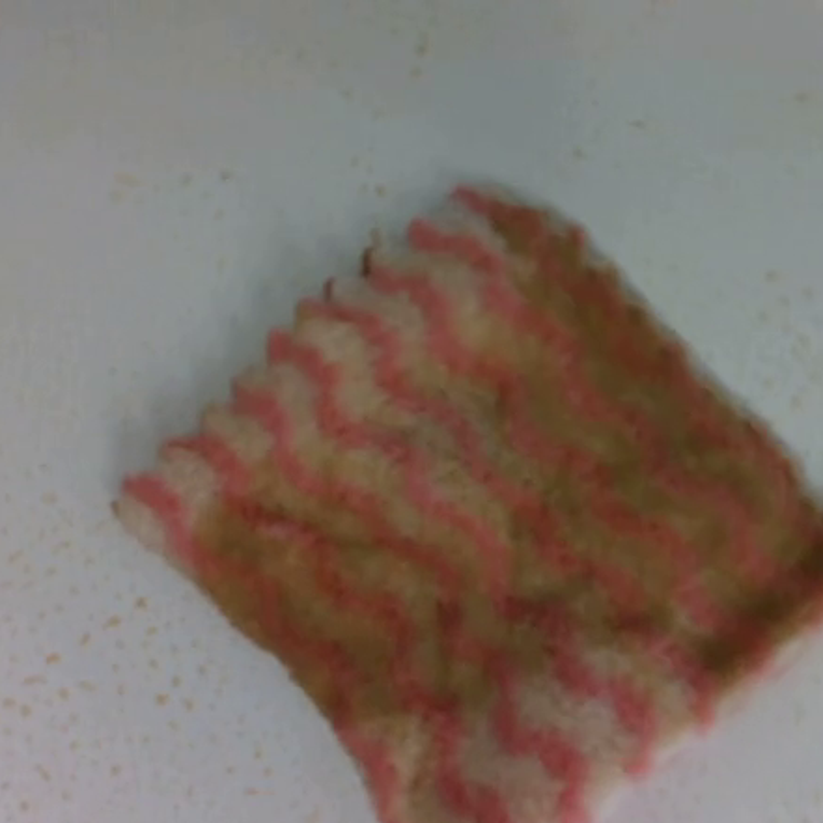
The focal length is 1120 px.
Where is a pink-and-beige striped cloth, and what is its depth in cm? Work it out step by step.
Position in the image: (489, 542)
Opposite edges: (295, 316), (676, 738)
Size in pixels = sqrt((676 - 295)^2 + (738 - 316)^2) = 569 px
Physical size ≈ 13.2 cm
Depth = focal length * physical size / size in pixels = 1120 * 13.2 / 569 = 26.0 cm
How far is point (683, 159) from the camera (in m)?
0.278
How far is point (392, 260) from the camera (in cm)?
27.2
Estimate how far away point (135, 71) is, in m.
0.284
